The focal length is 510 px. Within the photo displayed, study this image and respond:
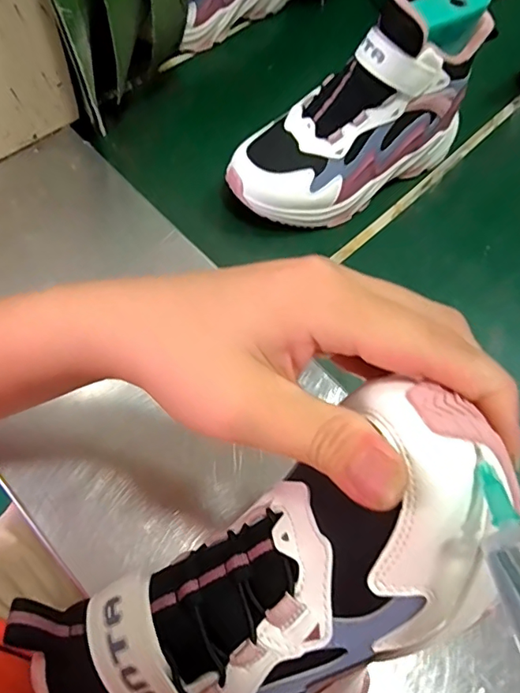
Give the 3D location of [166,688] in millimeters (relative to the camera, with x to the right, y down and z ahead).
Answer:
(-35, 127, 177)

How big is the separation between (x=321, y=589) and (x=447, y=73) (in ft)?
1.547

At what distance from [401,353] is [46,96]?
0.452 metres

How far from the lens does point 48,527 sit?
12.96 inches

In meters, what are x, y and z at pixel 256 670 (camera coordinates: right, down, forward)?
(-0.001, 0.117, 0.174)

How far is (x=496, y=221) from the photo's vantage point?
55.5cm

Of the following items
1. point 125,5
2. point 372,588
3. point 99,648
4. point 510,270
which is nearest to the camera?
point 372,588

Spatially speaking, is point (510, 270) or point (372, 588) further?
point (510, 270)

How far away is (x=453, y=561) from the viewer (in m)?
0.146

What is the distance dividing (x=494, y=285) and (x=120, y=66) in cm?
41.2

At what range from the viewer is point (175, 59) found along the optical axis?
0.619m

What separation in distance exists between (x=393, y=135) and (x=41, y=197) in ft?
1.068

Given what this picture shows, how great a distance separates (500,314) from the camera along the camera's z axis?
49.9 centimetres

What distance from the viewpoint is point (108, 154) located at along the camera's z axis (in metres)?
0.536

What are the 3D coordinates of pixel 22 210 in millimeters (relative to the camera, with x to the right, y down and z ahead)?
(-211, -120, 455)

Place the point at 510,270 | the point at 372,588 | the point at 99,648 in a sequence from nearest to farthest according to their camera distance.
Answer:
the point at 372,588 < the point at 99,648 < the point at 510,270

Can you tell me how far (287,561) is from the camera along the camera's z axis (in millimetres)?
173

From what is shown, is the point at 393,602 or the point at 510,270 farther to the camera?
the point at 510,270

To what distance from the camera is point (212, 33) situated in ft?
2.042

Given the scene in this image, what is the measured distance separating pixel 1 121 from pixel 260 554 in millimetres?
447

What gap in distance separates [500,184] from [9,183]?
50.3cm

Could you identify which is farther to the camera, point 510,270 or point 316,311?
point 510,270

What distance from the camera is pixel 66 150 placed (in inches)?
19.31
